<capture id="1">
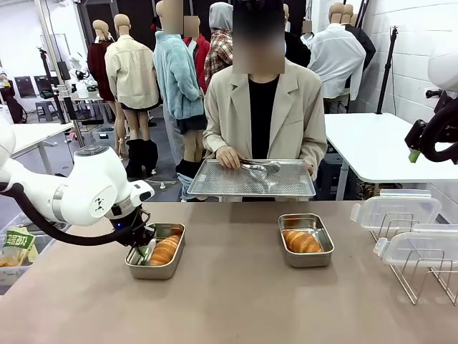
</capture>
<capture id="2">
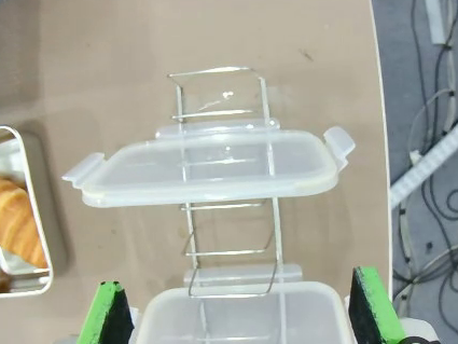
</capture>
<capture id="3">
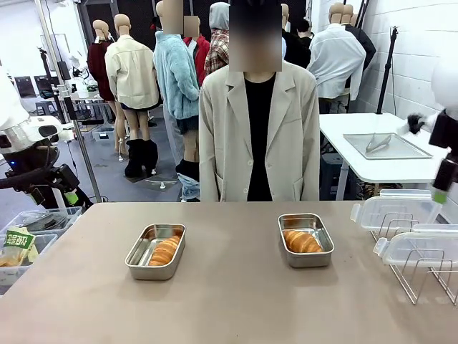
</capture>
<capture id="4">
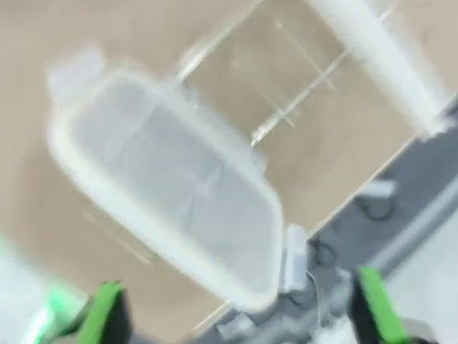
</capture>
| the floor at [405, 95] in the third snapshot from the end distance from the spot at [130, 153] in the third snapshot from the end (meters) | 1.123 |
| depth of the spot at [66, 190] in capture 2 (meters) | 0.424 |
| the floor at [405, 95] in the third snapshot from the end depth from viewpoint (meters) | 1.217 |
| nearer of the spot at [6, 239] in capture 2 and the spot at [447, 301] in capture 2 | spot at [6, 239] in capture 2 |
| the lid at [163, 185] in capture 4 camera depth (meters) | 0.238 |
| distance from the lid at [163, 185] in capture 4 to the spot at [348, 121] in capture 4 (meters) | 0.208 |
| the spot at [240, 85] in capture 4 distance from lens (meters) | 0.343 |
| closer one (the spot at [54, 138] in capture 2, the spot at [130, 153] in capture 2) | spot at [130, 153] in capture 2 |
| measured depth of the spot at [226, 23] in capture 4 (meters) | 0.325 |
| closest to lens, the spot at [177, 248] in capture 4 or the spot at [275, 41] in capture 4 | spot at [177, 248] in capture 4 |
